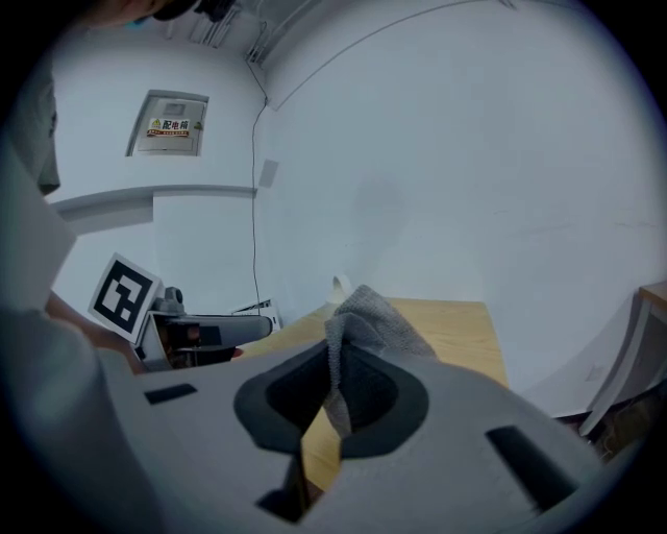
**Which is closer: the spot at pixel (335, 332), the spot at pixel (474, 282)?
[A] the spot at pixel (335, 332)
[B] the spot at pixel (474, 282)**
[A]

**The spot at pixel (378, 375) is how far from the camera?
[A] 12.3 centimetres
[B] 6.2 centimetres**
[B]

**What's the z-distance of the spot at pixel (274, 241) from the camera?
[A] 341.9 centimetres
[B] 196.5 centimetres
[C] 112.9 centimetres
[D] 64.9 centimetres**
[C]

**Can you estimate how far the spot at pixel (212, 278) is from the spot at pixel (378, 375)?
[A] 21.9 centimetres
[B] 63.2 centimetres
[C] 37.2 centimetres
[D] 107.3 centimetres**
[D]

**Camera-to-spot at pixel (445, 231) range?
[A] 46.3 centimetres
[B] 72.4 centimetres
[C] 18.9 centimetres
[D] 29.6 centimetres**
[A]

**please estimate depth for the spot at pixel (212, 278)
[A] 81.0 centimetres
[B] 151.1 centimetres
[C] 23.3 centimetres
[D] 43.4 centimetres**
[A]

